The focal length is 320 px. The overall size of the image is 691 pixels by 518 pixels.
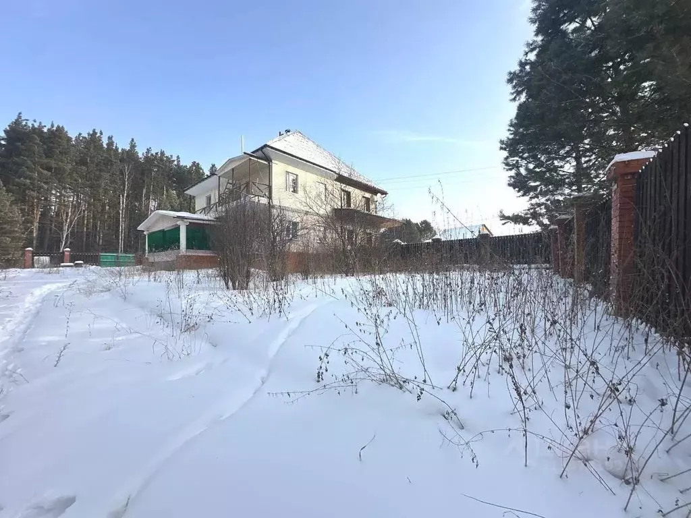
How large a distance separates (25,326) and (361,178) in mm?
17996

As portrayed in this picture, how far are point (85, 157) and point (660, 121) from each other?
45775mm

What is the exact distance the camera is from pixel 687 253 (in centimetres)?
243

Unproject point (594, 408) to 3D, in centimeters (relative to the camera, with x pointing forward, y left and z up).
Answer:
(194, -149, -89)

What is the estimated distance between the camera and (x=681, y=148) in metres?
2.46

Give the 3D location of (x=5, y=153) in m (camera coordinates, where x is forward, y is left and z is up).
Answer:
(30.56, 32.14, 9.97)

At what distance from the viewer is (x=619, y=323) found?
301cm

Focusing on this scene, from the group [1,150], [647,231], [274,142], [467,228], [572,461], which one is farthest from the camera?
[1,150]

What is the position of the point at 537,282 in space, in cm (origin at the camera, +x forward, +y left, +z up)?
(372, -221, -28)

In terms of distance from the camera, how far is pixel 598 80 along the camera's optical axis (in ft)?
26.4

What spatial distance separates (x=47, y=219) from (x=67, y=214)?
166cm

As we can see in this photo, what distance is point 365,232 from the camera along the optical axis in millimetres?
11578

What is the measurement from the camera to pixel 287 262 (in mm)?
7188

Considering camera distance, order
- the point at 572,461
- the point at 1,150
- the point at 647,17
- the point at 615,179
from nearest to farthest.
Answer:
the point at 572,461, the point at 615,179, the point at 647,17, the point at 1,150

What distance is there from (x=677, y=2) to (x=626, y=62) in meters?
2.79

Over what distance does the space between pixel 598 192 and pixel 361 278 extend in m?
6.56

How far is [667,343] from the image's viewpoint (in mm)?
2377

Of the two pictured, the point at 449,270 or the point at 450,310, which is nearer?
the point at 450,310

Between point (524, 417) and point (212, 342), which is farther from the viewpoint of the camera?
point (212, 342)

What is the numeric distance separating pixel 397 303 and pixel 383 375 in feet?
5.57

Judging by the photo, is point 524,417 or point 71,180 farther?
point 71,180

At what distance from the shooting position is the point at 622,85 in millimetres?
7387

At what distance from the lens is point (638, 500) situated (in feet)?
4.53
